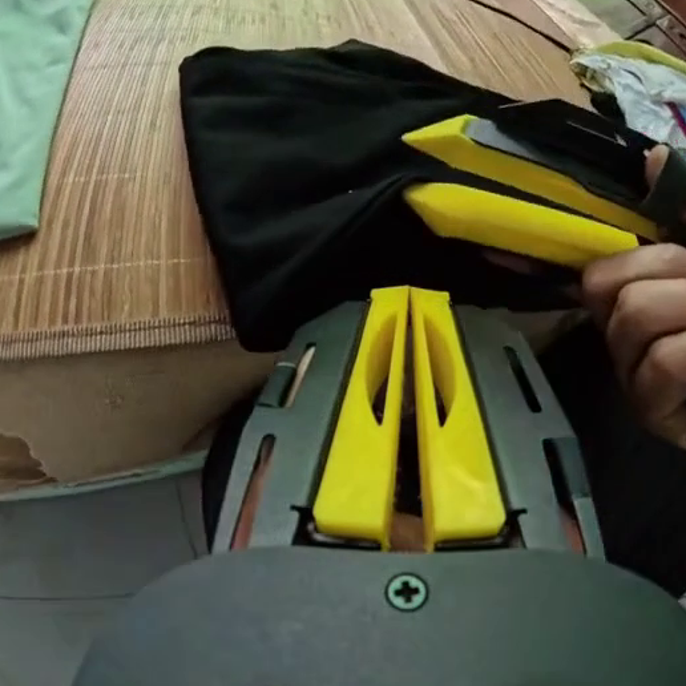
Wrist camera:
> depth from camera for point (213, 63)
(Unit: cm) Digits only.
25
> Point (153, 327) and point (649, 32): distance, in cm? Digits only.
201
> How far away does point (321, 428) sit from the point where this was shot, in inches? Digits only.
3
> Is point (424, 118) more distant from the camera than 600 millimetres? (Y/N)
N
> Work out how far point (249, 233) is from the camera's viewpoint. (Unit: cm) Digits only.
23
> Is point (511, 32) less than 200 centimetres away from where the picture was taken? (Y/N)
Y
